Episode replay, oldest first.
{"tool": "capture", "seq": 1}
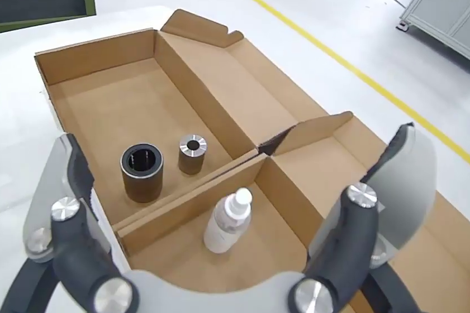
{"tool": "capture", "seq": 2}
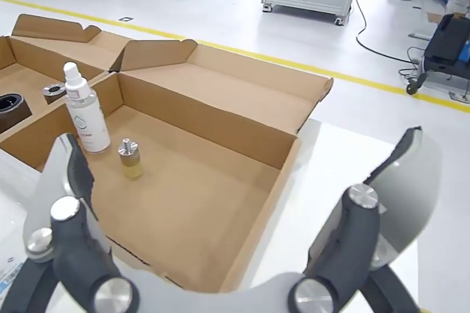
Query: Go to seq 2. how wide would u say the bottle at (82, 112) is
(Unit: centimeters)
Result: The bottle at (82, 112): about 4.0 cm.
